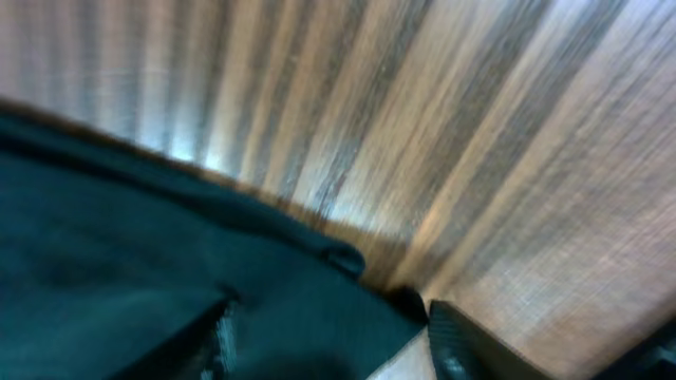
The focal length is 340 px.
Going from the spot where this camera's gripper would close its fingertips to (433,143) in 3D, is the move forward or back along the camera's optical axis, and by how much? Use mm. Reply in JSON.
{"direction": "back", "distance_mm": 18}

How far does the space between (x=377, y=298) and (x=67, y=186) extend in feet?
0.271

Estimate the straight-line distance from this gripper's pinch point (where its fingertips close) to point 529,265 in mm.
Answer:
58

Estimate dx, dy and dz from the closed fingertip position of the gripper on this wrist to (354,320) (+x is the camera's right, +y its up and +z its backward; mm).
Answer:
(6, -5, -8)

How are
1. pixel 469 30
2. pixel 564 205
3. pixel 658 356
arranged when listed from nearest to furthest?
pixel 469 30
pixel 564 205
pixel 658 356

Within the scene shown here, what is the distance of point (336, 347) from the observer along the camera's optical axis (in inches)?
4.29

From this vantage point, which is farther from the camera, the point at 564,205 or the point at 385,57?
the point at 564,205

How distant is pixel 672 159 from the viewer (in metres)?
0.081

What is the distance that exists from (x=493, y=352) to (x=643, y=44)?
67mm

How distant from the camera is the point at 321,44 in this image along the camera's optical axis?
65mm

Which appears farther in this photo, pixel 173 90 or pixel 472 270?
pixel 472 270

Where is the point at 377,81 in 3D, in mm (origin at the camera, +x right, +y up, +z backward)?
(9, 21, -69)

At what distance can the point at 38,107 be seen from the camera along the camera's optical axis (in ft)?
0.225

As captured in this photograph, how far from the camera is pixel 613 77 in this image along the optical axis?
0.070 meters

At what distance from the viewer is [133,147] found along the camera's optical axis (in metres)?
0.074

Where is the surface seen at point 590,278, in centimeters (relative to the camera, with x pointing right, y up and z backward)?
(7.7, -2.7, -10.2)

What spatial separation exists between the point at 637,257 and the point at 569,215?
0.030 meters

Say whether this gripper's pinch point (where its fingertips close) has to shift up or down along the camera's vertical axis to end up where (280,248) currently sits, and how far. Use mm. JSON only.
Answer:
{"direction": "up", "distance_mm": 20}

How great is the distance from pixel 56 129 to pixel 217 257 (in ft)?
0.146

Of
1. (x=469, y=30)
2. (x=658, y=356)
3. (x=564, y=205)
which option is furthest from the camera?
(x=658, y=356)

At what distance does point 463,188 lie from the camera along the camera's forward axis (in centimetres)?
8.3

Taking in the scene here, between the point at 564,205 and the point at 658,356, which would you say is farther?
the point at 658,356

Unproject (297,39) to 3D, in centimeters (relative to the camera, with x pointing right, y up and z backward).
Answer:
(-0.7, 2.8, -6.4)

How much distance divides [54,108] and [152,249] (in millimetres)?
38

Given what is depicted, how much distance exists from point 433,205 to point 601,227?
48 millimetres

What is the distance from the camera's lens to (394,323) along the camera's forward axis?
0.104 m

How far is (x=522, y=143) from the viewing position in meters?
0.077
